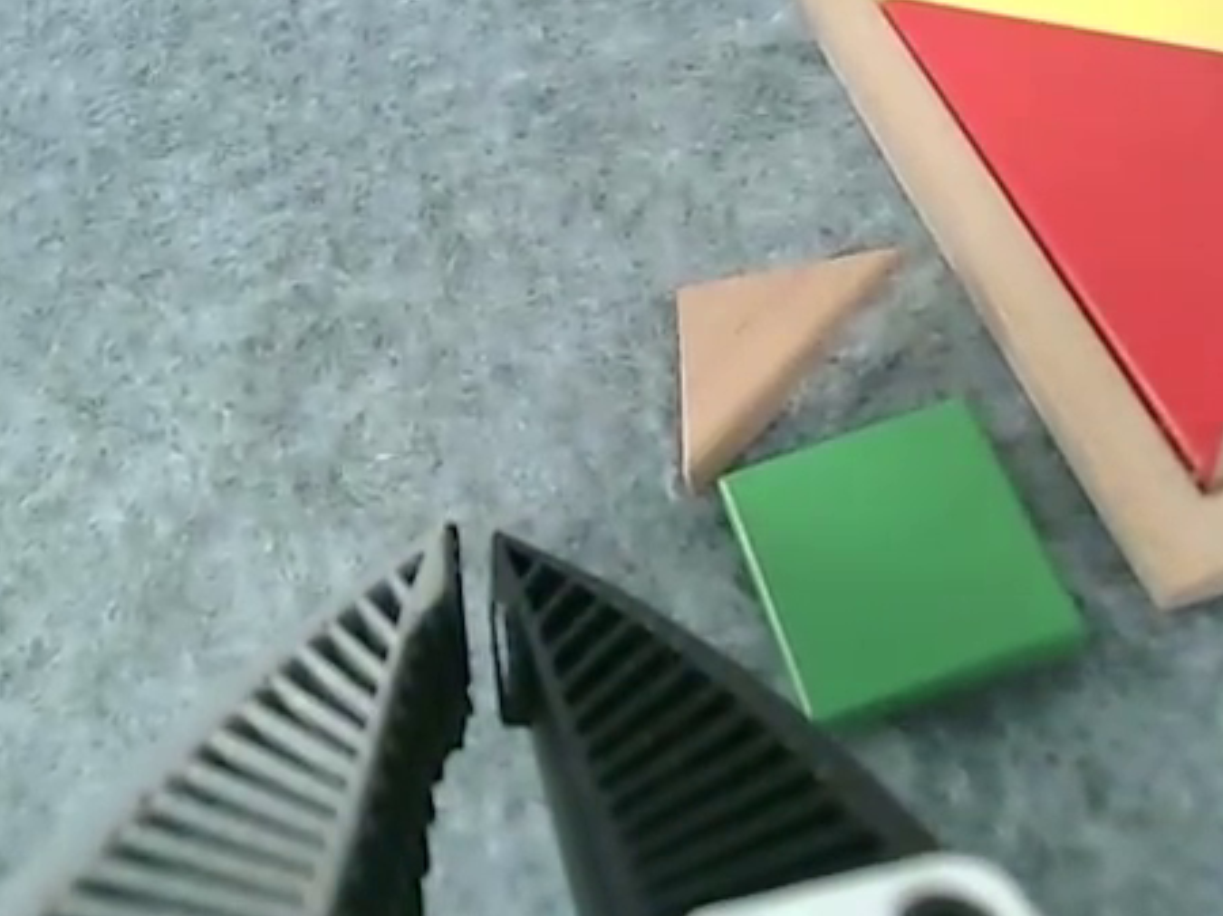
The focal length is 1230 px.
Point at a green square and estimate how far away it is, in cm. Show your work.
Location: (903, 555)
Edges: (766, 608), (1027, 517)
Apparent size = √((1027 - 766)² + (608 - 517)²) = 276 px
Real size ≈ 3.5 cm
Depth = focal length × real size / apparent size = 1230 × 3.5 / 276 = 15.6 cm
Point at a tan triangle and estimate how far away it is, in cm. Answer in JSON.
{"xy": [754, 338], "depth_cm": 18.2}
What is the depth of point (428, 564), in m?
0.123
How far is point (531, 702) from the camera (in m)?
0.111
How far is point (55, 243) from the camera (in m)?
0.229
